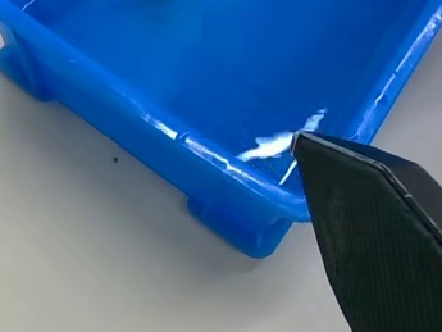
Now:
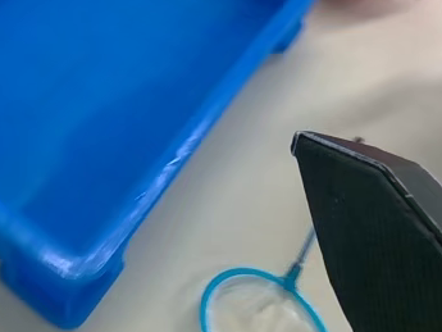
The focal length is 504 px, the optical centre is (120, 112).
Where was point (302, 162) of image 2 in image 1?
on the gripper
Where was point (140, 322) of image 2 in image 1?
hidden
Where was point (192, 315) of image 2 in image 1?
hidden
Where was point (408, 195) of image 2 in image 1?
on the gripper
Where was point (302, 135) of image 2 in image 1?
on the gripper
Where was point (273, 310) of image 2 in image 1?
out of view
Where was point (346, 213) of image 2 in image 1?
on the gripper
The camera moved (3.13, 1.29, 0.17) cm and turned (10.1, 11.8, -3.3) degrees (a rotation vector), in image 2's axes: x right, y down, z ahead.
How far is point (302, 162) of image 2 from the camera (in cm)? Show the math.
Same point in image 1: it moves with the camera, so can't triangulate
Estimated depth ≈ 9.6 cm
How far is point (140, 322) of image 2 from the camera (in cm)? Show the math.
Same point in image 1: hidden, so can't triangulate
Estimated depth ≈ 21.2 cm
